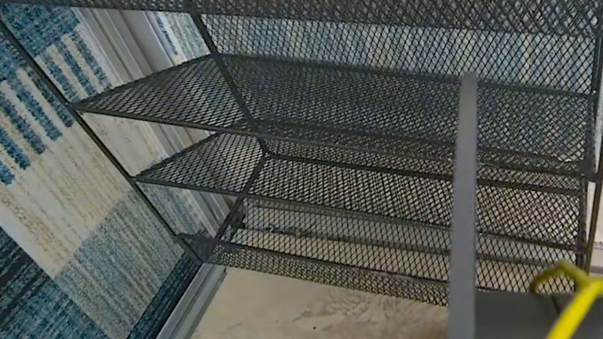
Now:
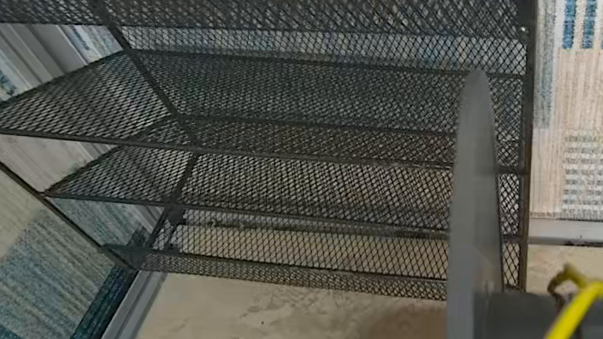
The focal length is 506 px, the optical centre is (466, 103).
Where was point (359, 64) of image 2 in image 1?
[425, 79]
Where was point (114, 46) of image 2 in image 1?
[199, 49]
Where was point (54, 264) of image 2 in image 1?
[127, 254]
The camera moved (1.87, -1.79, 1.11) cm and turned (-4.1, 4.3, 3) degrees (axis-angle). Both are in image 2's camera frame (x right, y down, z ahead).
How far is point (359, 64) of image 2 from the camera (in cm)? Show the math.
In image 1: (425, 79)
Lens distortion: small
With the camera's turn undone = (425, 79) rotated by (4.1, -4.3, -3) degrees = (384, 45)
Parallax in x = 384 − 359 = 25 px
Pixels from centre = 384 − 466 = -82 px
Depth = (focal length × move right − pixels from centre × move ahead) ÷ parallax = (506 × 1.87 − (-82) × 1.11) ÷ 25 = (946.22 − (-91.02)) ÷ 25 = 1037.24 ÷ 25 = 41.5 cm
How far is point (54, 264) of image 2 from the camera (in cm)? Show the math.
In image 1: (127, 254)
Lens distortion: small, but non-square pixels can throw off triangulation
Estimated depth ≈ 46.2 cm
